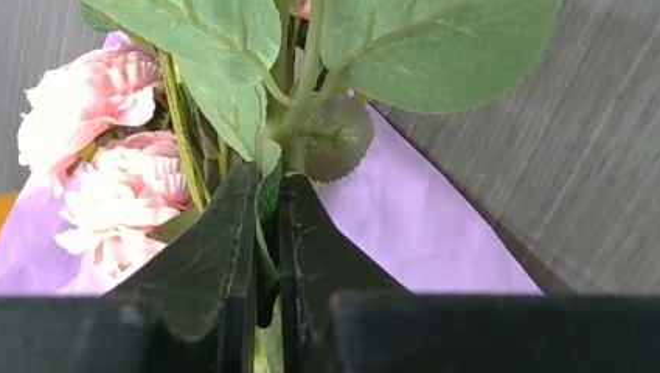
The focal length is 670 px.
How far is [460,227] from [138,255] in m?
0.12

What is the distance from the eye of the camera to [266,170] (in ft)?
0.44

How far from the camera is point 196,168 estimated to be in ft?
0.80

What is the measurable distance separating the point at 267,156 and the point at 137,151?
6.17 inches

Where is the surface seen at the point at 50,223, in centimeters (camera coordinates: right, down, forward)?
(-14.4, 1.9, 33.8)

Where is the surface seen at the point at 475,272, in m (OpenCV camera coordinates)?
(0.047, 0.027, 0.227)

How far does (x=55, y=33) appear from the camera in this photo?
0.38 meters

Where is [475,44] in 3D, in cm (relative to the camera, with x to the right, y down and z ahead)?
(2.3, -2.3, 10.9)

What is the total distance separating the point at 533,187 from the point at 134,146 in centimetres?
16.1

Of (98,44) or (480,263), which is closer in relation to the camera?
(480,263)

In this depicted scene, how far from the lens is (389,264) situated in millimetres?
250

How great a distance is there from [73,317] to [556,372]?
0.02 m

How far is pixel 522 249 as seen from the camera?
0.22m

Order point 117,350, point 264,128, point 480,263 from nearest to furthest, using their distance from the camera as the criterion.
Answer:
point 117,350 → point 264,128 → point 480,263

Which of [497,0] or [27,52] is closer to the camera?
[497,0]

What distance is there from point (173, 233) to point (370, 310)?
8.79 inches

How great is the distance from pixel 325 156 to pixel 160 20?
1.73 inches

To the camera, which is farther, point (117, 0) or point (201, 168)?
point (201, 168)

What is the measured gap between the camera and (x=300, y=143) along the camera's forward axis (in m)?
0.13

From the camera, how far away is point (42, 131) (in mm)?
286

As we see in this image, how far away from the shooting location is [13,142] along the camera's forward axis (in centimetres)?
44.3

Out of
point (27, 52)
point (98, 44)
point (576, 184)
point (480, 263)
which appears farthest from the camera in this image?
point (27, 52)

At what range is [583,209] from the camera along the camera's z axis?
0.659 ft
